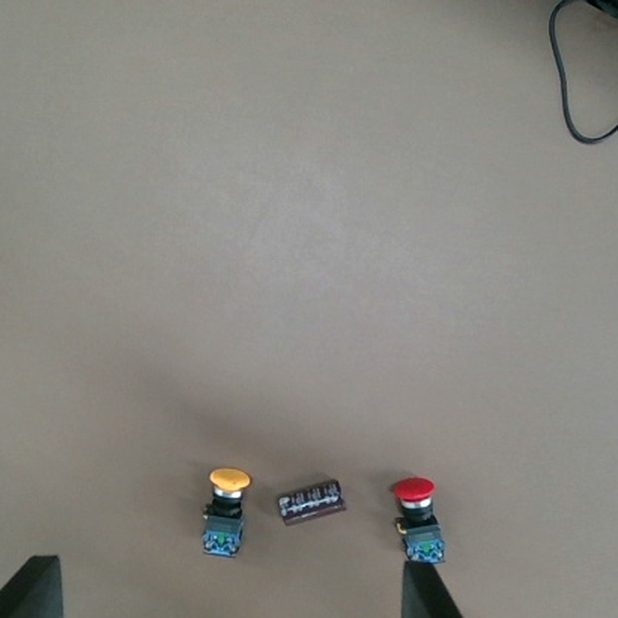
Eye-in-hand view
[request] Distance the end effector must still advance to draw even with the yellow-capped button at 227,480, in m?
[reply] 0.381 m.
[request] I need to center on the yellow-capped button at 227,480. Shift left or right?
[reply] Left.
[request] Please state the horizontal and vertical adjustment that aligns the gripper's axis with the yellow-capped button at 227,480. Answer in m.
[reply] 0.031 m left, 0.096 m down.
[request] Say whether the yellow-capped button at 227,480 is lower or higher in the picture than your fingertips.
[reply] Higher.
